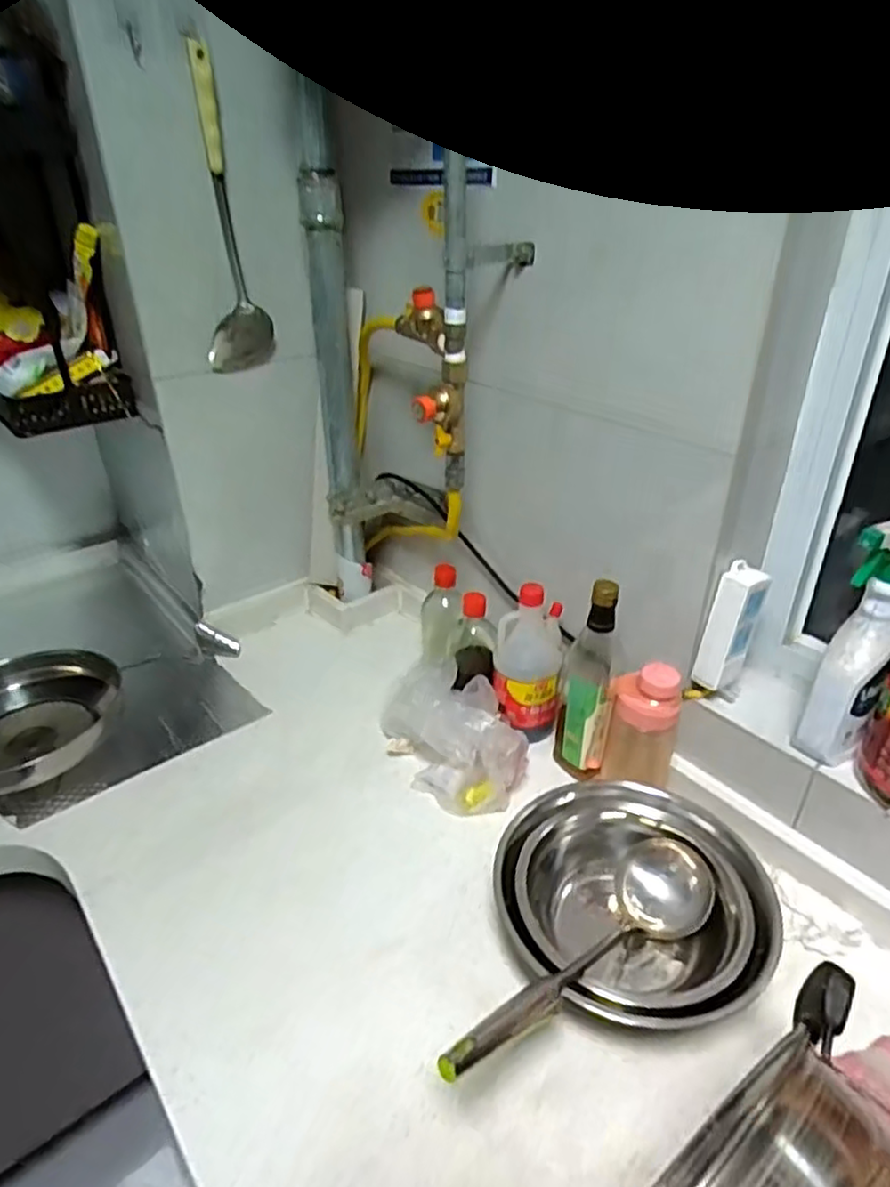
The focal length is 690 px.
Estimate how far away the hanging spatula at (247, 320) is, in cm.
94.3
